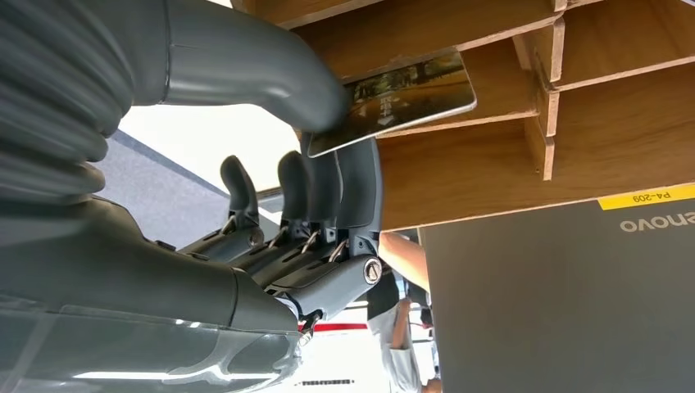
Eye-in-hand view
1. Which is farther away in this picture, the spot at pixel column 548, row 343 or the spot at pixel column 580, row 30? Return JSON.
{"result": "spot at pixel column 548, row 343"}
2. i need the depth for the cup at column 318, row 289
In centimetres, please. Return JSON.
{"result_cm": null}
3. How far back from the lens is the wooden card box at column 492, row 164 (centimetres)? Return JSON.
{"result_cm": 17.7}
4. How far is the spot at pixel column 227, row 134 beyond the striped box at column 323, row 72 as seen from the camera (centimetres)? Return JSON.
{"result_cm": null}
